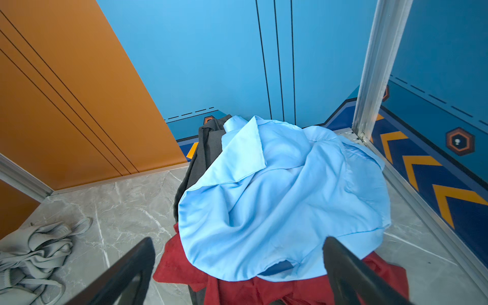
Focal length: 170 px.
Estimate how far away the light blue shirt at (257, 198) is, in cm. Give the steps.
Actual size ≈ 34.7 cm
Edge pixels: (181, 197), (389, 200)
Size in pixels = √((389 - 181)² + (200 - 197)²) = 208 px
Depth = focal length × actual size / size in pixels = 170 × 34.7 / 208 = 28.4 cm
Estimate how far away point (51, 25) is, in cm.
37.4
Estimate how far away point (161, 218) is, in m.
0.46
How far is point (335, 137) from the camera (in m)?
0.39
